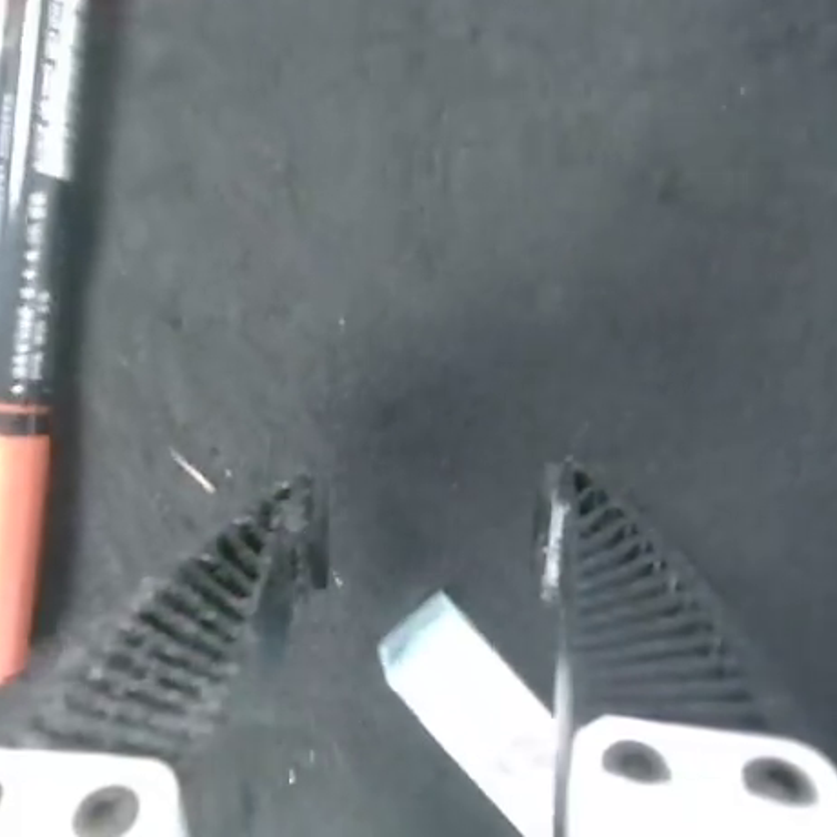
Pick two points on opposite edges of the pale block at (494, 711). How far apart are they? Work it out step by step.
Real size ≈ 1.8 cm
Opposite edges: (448, 753), (524, 685)
Size in pixels = √((524 - 448)² + (753 - 685)²) = 102 px
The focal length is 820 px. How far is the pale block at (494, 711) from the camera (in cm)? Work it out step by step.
Distance from the camera = focal length · real size / size in pixels = 820 · 1.8 / 102 = 14.5 cm
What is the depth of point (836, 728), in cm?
15.4
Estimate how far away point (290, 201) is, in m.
0.139
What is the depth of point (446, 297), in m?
0.142
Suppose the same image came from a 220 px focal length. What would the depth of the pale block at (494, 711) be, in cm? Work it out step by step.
Distance from the camera = focal length · real size / size in pixels = 220 · 1.8 / 102 = 3.9 cm
